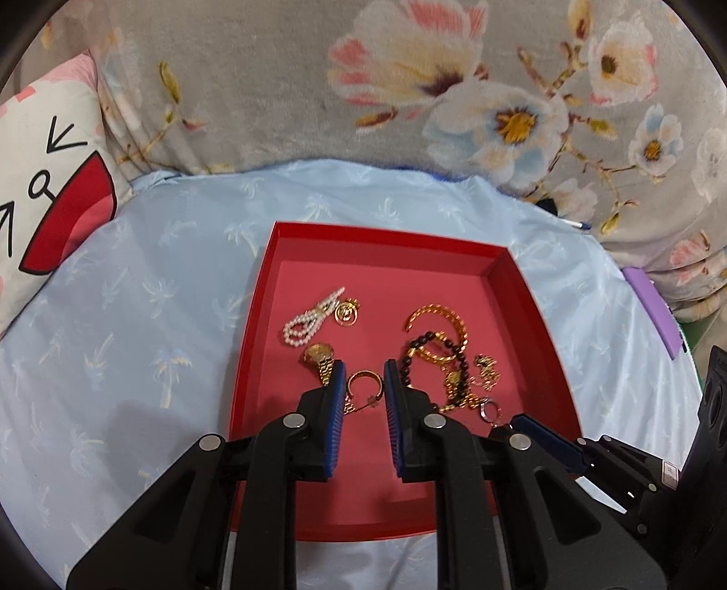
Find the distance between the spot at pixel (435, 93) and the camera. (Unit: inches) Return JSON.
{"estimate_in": 10.8}

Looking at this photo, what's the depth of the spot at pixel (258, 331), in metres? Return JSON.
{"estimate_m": 0.191}

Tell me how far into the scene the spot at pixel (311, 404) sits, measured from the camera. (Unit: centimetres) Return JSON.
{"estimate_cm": 8.8}

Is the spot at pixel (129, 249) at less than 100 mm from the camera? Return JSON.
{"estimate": false}

